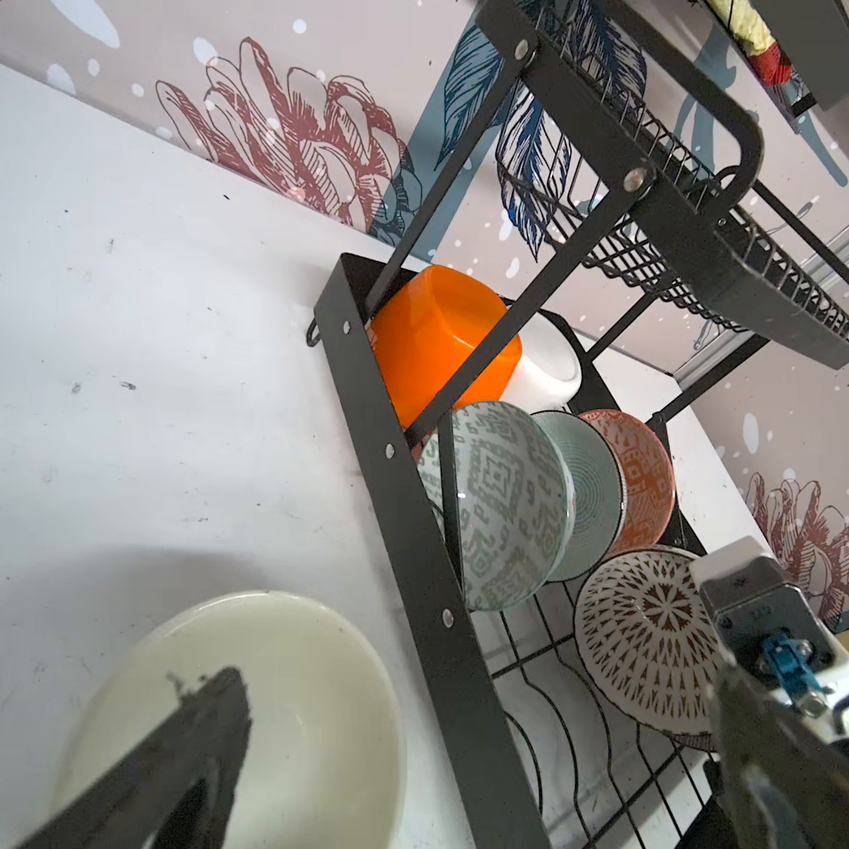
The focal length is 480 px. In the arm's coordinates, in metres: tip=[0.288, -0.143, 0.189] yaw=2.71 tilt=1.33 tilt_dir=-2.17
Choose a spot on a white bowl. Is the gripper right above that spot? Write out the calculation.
White bowl: at (308, 684)
Spot straight below the gripper: (221, 833)
Gap right in the picture ≈ 0.010 m
Gap up in the picture ≈ 0.044 m
Picture right, in the arm's axes = (cos(yaw), sin(yaw)) = (cos(2.71), sin(2.71)) = (-0.908, 0.418)
Picture up, in the arm's axes = (-sin(yaw), cos(yaw)) = (-0.418, -0.908)
Move = gap right · picture right + gap up · picture up = 0.010 · (-0.908, 0.418) + 0.044 · (-0.418, -0.908) = (-0.027, -0.036) m
Goal = tip + move = (0.288, -0.143) + (-0.027, -0.036) = (0.261, -0.179) m
Length of the move = √((-0.027)² + (-0.036)²) = 0.045 m
Lined up (within 0.02 m)? 0.045 ≥ 0.02, so no
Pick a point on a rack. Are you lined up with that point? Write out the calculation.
Rack: at (424, 560)
Spot straight below the gripper: (221, 833)
Gap right in the picture ≈ 0.052 m
Gap up in the picture ≈ 0.104 m
Picture right, in the arm's axes = (cos(yaw), sin(yaw)) = (cos(2.71), sin(2.71)) = (-0.908, 0.418)
Picture up, in the arm's axes = (-sin(yaw), cos(yaw)) = (-0.418, -0.908)
Move = gap right · picture right + gap up · picture up = 0.052 · (-0.908, 0.418) + 0.104 · (-0.418, -0.908) = (-0.091, -0.073) m
Goal = tip + move = (0.288, -0.143) + (-0.091, -0.073) = (0.197, -0.216) m
Length of the move = √((-0.091)² + (-0.073)²) = 0.117 m
Lined up (within 0.02 m)? 0.117 ≥ 0.02, so no
